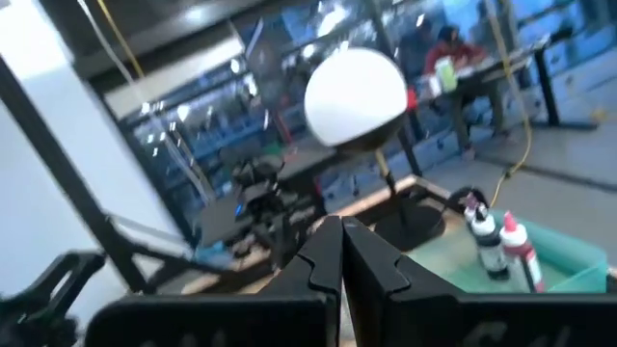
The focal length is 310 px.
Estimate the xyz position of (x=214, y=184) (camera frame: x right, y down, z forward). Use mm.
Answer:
(-1171, 118, 3685)

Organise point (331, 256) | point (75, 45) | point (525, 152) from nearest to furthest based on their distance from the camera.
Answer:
point (331, 256) → point (525, 152) → point (75, 45)

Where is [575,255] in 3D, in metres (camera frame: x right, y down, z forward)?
(0.327, 0.102, 0.386)

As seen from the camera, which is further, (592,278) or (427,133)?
(427,133)

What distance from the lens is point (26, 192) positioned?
2.21 metres

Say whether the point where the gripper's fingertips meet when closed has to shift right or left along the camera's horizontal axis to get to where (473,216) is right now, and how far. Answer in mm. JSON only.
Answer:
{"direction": "right", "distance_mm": 233}

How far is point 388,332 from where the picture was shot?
0.190 ft

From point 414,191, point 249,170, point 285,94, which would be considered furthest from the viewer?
point 285,94

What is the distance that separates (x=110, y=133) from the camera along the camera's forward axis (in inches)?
122.57

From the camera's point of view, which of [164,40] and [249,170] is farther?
[164,40]

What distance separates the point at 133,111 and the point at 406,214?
351.1 cm

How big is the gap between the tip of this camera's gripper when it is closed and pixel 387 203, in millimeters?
778

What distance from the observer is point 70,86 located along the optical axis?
9.492ft

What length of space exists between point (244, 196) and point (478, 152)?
116.96 inches

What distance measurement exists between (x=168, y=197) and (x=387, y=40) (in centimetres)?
300.4

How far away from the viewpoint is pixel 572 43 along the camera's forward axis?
318.6 centimetres

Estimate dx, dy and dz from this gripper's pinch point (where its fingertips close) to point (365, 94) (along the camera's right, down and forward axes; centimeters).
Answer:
(8.3, -16.1, 45.1)

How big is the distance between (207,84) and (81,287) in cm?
287.3

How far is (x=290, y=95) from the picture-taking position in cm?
152.0

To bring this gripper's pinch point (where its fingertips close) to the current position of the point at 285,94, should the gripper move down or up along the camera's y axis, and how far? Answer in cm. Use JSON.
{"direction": "up", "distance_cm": 40.7}

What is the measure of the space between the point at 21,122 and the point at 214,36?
9.861 feet

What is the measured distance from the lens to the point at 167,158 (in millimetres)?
3530

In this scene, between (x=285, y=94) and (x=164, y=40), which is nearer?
(x=285, y=94)

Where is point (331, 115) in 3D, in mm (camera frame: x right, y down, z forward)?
(32, -110, 580)

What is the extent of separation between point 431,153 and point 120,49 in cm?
335.5

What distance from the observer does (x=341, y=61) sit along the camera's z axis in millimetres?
582

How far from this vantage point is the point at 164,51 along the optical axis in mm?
3235
